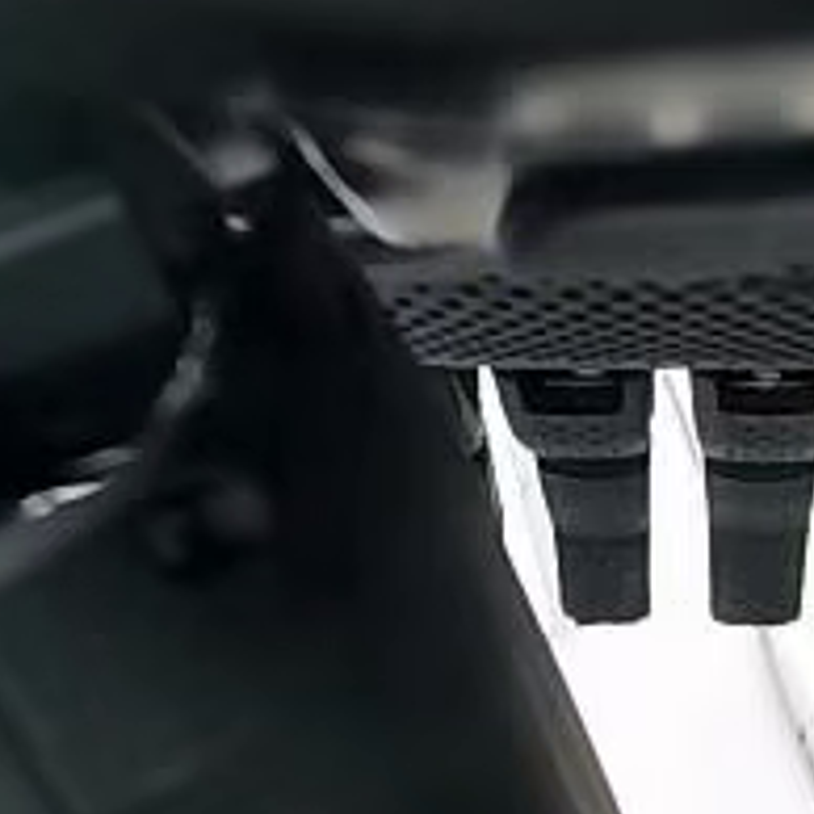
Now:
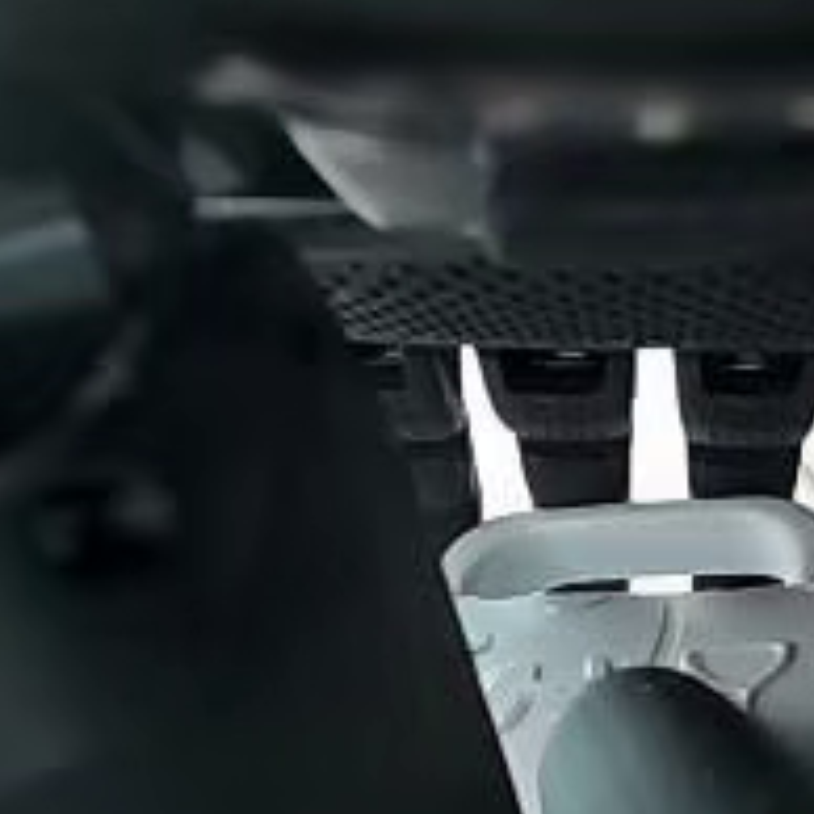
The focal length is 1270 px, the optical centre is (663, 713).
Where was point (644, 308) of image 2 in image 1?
on the gripper
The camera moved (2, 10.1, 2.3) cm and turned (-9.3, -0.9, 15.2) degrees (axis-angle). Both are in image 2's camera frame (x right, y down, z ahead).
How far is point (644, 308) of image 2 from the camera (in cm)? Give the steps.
In image 1: it moves with the camera, so can't triangulate
Depth ≈ 8.0 cm
